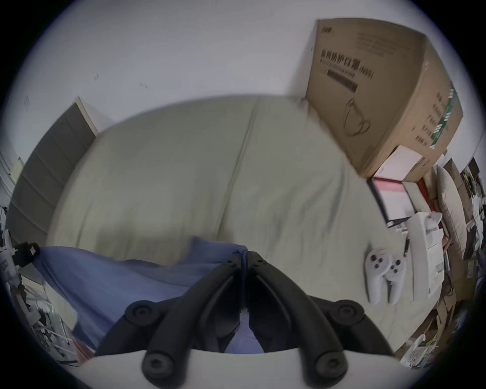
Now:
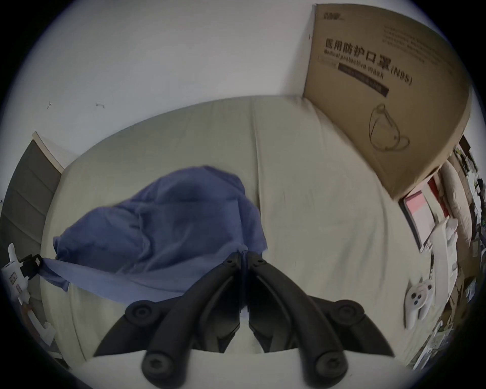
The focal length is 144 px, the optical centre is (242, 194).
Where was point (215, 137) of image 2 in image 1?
[227, 118]
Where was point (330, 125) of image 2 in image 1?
[317, 119]
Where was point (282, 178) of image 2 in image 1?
[262, 142]
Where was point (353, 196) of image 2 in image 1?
[314, 160]
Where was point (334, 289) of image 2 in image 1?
[282, 206]
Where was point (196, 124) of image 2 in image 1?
[216, 110]
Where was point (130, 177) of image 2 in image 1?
[167, 136]
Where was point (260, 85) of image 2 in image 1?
[269, 88]
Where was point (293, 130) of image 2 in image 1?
[282, 119]
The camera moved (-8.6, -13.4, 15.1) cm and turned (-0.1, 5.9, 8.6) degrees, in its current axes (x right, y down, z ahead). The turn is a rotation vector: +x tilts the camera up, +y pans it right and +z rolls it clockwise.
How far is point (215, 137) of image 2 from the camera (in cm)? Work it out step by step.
Same point in image 1: (227, 118)
Lens distortion: too large to triangulate
Estimated depth ~ 35.4 cm
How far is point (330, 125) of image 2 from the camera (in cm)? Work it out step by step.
Same point in image 1: (317, 119)
Lens distortion: too large to triangulate
Estimated depth ~ 40.1 cm
